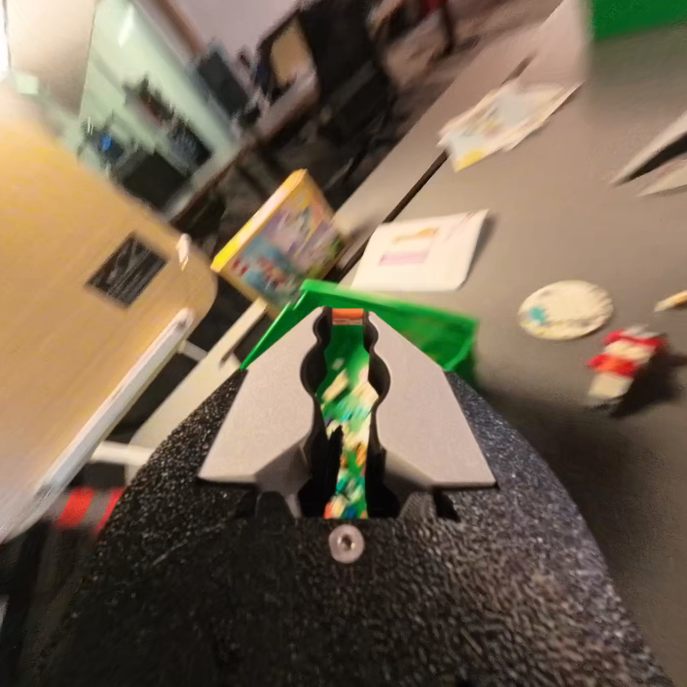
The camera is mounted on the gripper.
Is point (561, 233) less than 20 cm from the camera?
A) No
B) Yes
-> A)
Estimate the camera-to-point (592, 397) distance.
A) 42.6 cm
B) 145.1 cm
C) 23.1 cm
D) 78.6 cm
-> C)
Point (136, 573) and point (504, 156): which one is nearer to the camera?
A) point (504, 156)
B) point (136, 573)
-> B)
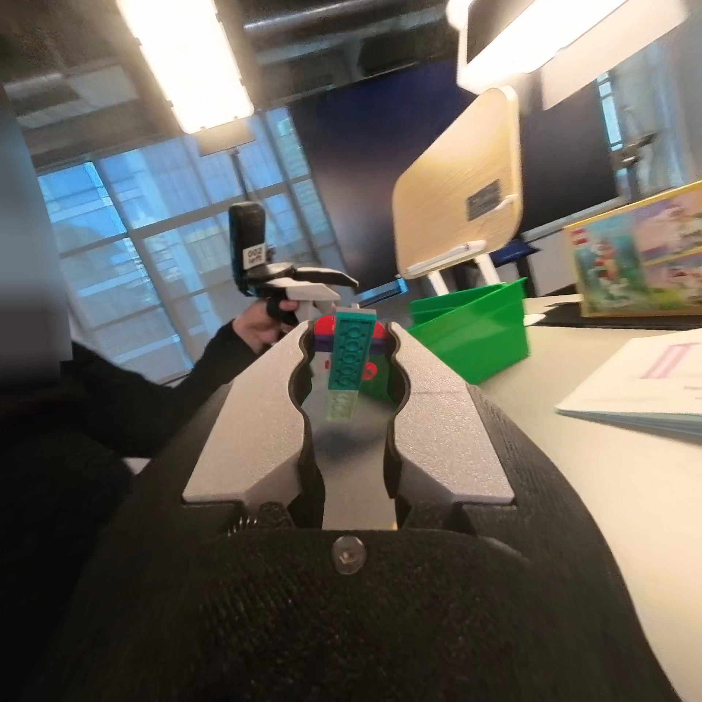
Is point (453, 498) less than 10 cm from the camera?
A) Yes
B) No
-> A)
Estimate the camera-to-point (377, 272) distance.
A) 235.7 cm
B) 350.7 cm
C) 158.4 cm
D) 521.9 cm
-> C)
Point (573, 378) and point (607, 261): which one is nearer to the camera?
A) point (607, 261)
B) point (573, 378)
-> B)
